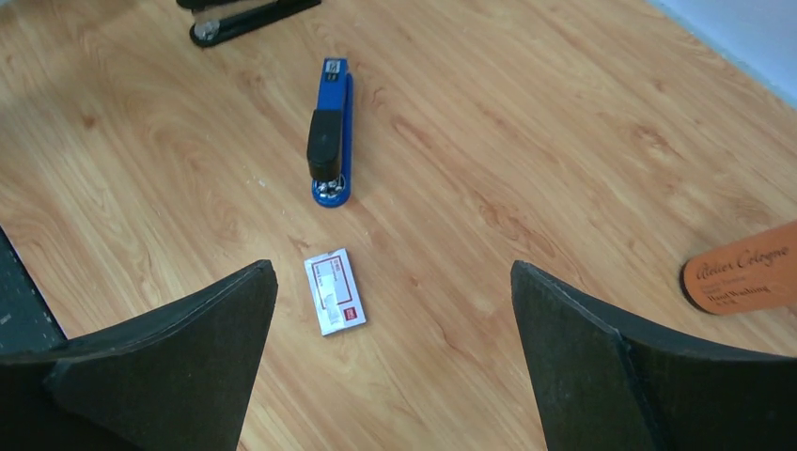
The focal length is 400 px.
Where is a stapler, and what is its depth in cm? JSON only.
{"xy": [330, 141], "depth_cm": 33.9}
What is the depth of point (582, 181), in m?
0.403
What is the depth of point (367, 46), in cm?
45.4
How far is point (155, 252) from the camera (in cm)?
37.0
